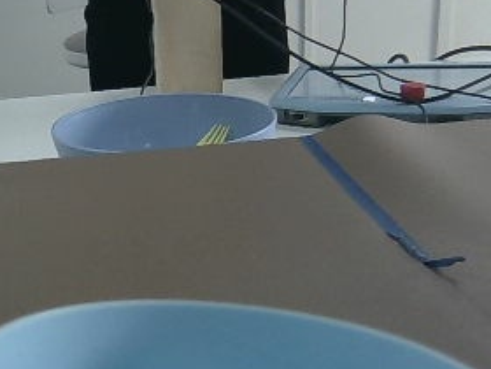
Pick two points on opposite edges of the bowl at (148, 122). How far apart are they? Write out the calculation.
True size ≈ 19.7 cm
Edge pixels: (51, 130), (273, 111)
Size in pixels = √((273 - 51)² + (130 - 111)²) = 223 px
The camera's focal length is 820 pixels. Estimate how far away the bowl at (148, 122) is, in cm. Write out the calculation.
Distance from the camera = focal length × true size / size in pixels = 820 × 19.7 / 223 = 72.4 cm
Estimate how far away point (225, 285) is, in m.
0.40
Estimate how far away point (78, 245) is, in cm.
46.0
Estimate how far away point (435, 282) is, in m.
0.39
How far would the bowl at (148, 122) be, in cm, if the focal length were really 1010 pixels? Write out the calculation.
Distance from the camera = focal length × true size / size in pixels = 1010 × 19.7 / 223 = 89.2 cm
